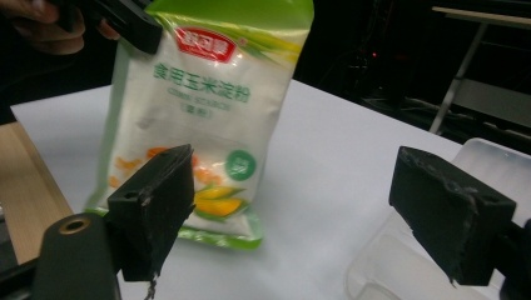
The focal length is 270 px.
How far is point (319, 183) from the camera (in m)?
0.358
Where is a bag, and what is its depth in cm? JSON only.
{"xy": [207, 118], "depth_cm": 20.4}
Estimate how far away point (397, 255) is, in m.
0.265
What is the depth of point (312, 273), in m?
0.253
